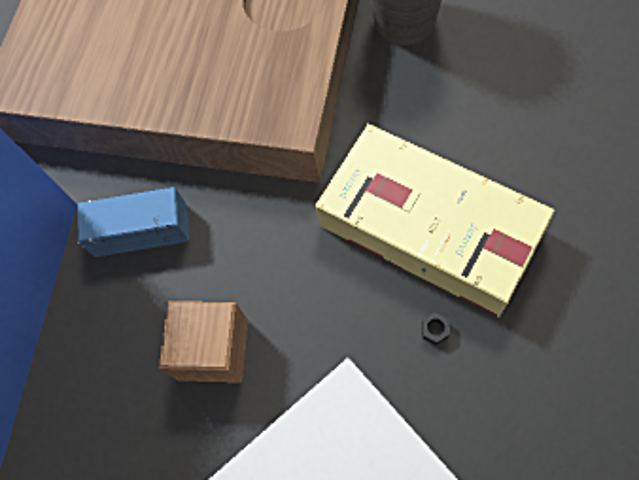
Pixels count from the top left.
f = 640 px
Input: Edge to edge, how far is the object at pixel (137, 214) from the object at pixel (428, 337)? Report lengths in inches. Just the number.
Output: 5.0
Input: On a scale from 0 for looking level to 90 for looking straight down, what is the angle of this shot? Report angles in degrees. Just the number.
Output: 66
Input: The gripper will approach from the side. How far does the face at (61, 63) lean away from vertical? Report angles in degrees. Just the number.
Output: 90
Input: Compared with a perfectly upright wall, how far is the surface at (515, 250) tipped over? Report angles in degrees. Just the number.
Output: 90
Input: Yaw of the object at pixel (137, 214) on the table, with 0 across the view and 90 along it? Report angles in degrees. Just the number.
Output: 8
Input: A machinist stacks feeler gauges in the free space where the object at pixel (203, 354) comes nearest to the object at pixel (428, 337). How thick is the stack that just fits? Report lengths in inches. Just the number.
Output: 3.4
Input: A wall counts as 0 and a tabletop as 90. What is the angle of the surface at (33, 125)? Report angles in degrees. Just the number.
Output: 1
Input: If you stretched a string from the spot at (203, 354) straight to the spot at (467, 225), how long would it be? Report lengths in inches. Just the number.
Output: 5.4
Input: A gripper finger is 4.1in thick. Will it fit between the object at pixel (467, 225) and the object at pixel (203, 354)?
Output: No
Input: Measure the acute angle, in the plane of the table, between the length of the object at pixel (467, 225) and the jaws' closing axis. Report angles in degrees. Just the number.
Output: 31
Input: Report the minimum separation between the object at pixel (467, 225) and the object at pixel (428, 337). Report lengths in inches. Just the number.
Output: 0.6
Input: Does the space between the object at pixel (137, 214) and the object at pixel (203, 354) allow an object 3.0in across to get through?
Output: No
